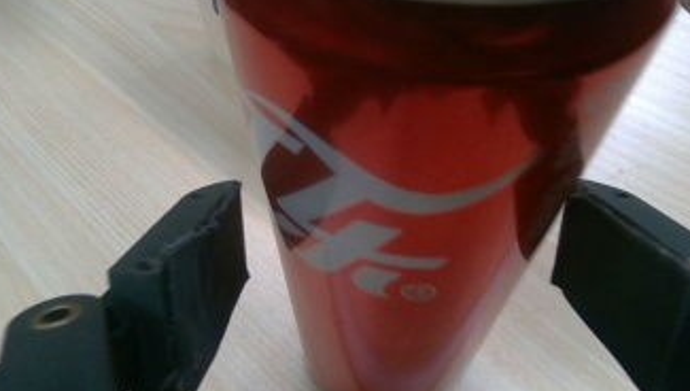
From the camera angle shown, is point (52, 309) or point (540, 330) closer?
point (52, 309)

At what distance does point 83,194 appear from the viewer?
0.684ft

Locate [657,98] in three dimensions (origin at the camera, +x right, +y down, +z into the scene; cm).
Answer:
(17.2, -5.3, 24.6)

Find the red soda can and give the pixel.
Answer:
[419, 196]

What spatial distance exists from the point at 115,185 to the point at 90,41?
126 millimetres

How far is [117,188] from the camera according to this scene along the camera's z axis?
21.0 cm

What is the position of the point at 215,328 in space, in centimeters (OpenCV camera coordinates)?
(-2.3, 2.4, 8.5)

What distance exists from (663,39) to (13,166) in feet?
1.224

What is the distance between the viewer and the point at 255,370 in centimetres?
16.2

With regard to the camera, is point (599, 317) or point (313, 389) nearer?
point (599, 317)

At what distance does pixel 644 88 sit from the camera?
0.251 meters

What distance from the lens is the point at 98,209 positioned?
8.01 inches

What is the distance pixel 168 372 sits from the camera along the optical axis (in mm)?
70

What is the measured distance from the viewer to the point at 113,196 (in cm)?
20.8

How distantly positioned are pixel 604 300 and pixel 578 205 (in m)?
0.018

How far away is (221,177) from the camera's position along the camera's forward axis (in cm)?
21.3

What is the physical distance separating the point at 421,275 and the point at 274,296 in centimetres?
11.7

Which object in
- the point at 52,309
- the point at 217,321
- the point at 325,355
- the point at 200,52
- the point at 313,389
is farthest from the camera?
the point at 200,52
